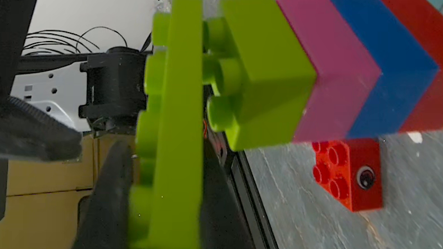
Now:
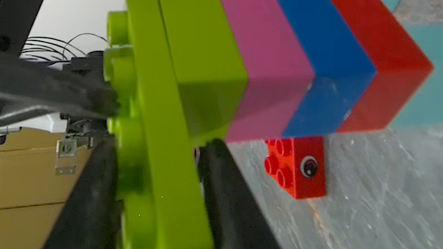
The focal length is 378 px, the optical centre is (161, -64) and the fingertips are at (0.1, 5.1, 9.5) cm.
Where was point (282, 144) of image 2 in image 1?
[335, 152]
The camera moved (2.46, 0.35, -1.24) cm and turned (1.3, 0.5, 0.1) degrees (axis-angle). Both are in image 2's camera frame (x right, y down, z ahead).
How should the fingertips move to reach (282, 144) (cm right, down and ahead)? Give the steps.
In image 1: (335, 152)
Lens distortion: small
Corrected for the turn = (335, 152) rotated by (-1.3, -0.5, -0.1) degrees = (334, 162)
Shift in x = 334 - 282 = 52 px
Pixels from centre = 334 - 161 = 173 px
Depth = (focal length * move right - pixels from centre * move ahead) / shift = (378 * 2.46 - 173 * (-1.24)) / 52 = (929.88 - (-214.52)) / 52 = 1144.4 / 52 = 22.0 cm
Right of the camera ≈ 7.0 cm
Down from the camera ≈ 11.4 cm
From the fingertips = (right, down, depth) - fingertips = (7.0, 11.4, 22.0) - (0.1, 5.1, 9.5) = (6.9, 6.3, 12.5) cm
Between the fingers? no
